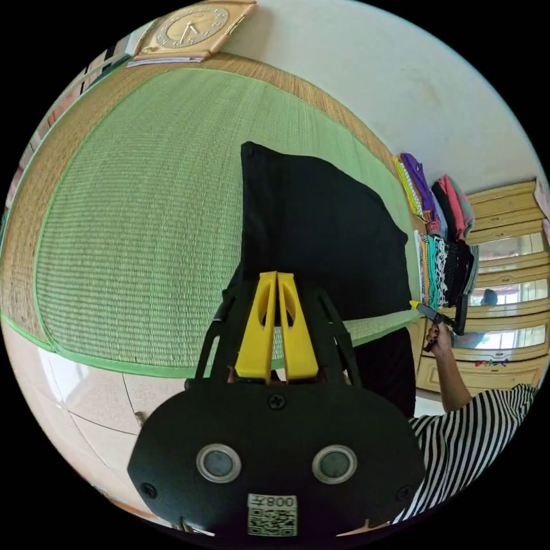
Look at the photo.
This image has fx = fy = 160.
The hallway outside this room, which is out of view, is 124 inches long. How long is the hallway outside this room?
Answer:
The hallway is 124 inches long.
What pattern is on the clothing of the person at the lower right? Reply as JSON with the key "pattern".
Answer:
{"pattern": "black and white stripes"}
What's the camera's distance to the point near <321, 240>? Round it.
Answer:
0.28 m.
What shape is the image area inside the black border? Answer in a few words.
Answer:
Round, like a fisheye view
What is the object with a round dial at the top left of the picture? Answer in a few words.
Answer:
A clock
